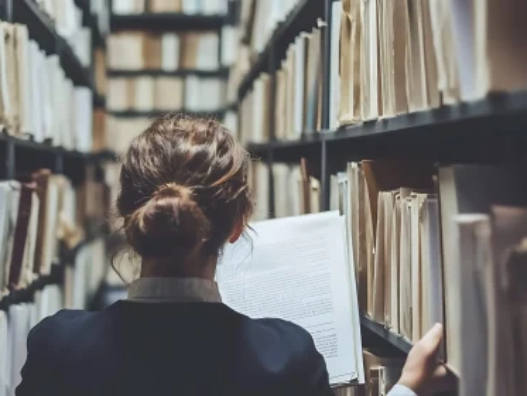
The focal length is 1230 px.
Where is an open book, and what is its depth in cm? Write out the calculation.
Location: (300, 284)
Edges: (252, 225), (363, 382)
Span in the image = √((363 − 252)² + (382 − 225)²) = 192 px
True span ≈ 30.0 cm
Distance = focal length × true span ÷ span in the image = 1230 × 30.0 ÷ 192 = 192.2 cm
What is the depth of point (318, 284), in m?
1.89
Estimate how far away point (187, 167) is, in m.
1.72
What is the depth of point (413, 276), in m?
1.70
